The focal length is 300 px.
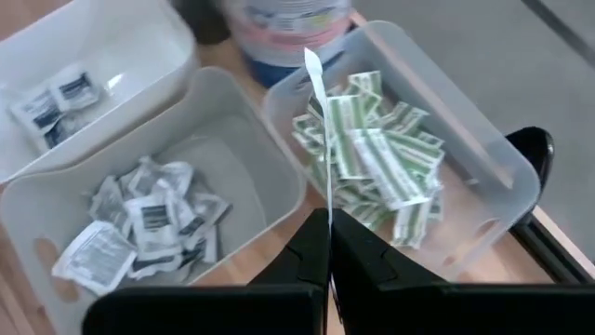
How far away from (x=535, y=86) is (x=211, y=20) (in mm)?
1433

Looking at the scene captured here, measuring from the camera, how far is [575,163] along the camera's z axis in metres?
1.183

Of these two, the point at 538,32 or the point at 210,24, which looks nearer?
the point at 210,24

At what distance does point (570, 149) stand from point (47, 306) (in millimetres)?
1602

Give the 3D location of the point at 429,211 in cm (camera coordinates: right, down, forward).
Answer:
(11.5, 4.0, 27.3)

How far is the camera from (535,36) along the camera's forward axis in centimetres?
131.6

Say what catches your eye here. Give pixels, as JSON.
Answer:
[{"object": "grey tray", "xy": [278, 159]}, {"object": "narrow strip", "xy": [317, 77]}]

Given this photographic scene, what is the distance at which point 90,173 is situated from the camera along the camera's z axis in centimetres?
26.0

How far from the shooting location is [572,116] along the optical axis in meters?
1.231

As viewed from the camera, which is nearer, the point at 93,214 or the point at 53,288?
the point at 53,288

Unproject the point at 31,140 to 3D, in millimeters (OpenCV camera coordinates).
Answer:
(-269, -26, 294)

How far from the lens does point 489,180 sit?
0.890ft

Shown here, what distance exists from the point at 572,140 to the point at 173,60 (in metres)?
1.512

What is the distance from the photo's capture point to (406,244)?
0.272m

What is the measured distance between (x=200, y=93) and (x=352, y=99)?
137mm

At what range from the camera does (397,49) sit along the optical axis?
26.4cm

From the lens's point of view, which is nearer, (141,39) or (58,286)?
(58,286)

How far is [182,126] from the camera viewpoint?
0.286m
